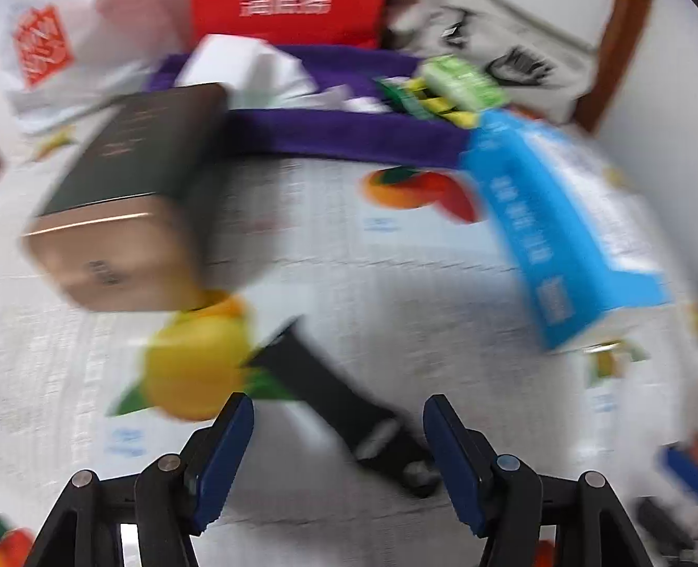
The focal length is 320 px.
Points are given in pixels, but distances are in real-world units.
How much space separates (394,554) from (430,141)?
0.237m

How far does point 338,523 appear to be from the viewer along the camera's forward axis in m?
0.094

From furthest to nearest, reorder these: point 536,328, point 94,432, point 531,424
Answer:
point 536,328 → point 531,424 → point 94,432

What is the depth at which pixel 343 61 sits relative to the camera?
0.309 metres

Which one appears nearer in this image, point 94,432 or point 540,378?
point 94,432

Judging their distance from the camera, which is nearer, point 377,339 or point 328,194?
point 377,339

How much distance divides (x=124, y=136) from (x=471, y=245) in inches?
7.85

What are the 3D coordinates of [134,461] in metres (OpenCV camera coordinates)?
(-0.087, 0.069, 0.093)

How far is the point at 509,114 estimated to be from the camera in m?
0.181

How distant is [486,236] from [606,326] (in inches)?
3.80

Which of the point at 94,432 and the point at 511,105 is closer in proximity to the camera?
the point at 94,432

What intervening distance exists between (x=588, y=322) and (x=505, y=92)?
1.258 ft

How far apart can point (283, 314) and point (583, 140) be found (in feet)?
1.845

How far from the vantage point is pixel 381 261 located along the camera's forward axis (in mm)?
166

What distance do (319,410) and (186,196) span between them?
9.9cm

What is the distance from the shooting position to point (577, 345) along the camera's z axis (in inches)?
5.46

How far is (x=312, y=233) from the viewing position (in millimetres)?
171

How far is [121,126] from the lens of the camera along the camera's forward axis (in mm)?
119

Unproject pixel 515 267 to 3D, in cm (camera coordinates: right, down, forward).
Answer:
(10.1, -1.2, 17.5)

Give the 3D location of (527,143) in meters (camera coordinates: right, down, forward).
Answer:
(0.109, -0.089, 0.161)

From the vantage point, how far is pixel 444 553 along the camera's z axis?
0.089 m

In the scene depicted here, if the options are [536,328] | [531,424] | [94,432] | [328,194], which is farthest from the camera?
[328,194]

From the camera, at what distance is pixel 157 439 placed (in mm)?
100
